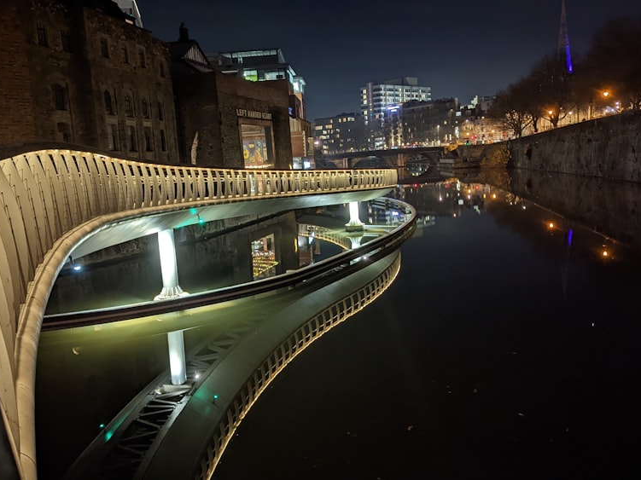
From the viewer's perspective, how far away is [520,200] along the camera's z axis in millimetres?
37647

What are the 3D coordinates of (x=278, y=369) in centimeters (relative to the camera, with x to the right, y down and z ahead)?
(-84, 258, 999)

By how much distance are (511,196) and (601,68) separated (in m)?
14.8

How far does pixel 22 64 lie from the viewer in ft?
63.8

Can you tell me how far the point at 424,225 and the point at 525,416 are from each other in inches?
862

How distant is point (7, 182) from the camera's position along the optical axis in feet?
15.9

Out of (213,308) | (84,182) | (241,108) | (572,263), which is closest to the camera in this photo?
(84,182)

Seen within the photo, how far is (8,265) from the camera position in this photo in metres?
4.13

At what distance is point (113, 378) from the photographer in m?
10.2

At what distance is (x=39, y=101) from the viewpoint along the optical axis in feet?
67.5

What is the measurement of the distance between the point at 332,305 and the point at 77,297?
365 inches

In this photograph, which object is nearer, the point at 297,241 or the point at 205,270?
the point at 205,270

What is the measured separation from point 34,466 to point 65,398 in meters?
8.00

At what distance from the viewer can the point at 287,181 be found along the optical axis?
20297 mm

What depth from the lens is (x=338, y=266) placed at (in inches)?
704

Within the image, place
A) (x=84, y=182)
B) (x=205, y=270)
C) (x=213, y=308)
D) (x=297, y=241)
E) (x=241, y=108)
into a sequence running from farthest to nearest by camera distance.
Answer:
(x=241, y=108) → (x=297, y=241) → (x=205, y=270) → (x=213, y=308) → (x=84, y=182)

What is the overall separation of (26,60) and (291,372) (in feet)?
57.6

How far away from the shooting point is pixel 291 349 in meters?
10.9

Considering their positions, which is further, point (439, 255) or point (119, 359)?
point (439, 255)

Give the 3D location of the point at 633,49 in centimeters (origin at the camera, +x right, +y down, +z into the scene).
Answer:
(2410, -1472, 3956)

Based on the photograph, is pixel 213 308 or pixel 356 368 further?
pixel 213 308

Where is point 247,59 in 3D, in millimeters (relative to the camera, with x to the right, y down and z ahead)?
(-10978, -27307, 75770)

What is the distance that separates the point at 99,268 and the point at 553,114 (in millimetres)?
61190
